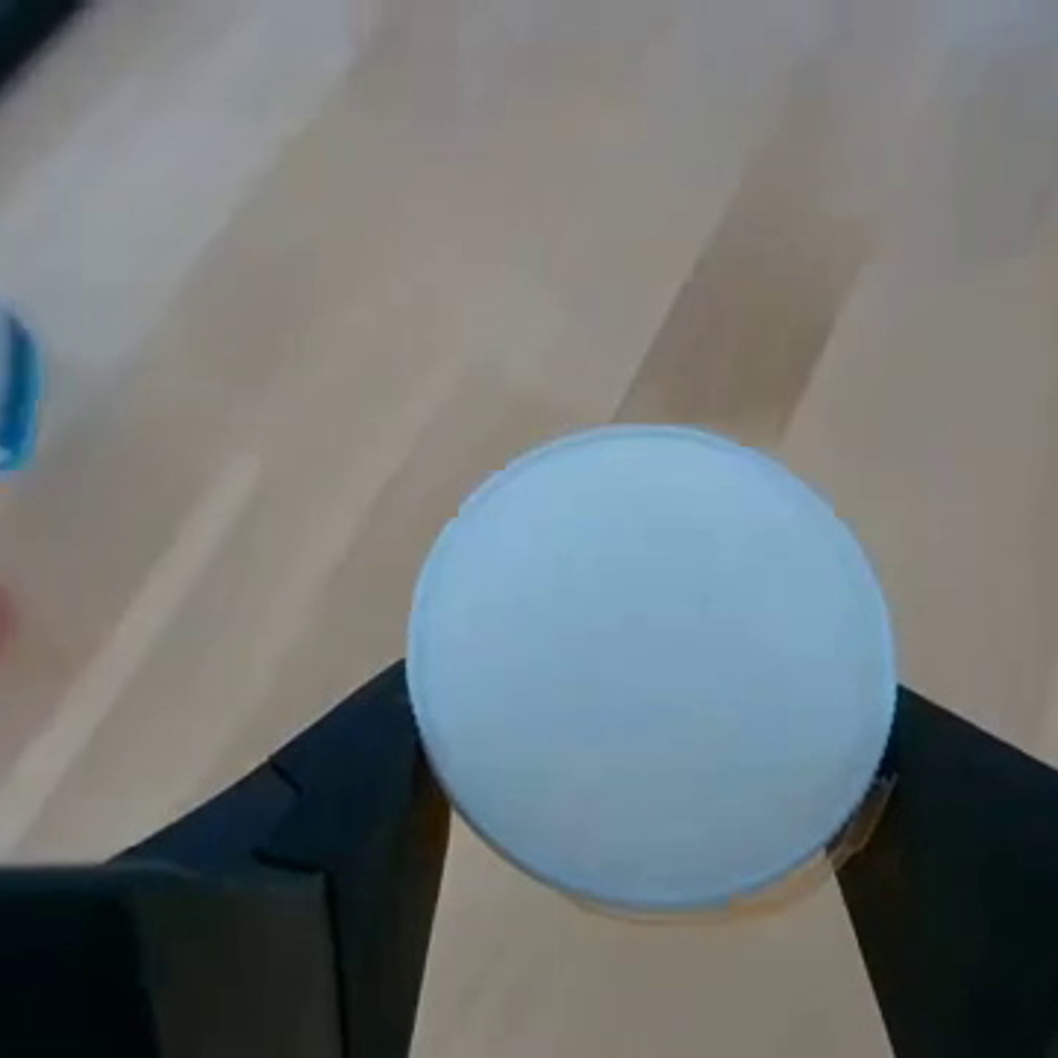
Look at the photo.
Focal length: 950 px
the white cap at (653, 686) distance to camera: 0.09 m
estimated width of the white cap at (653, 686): 0.04 m
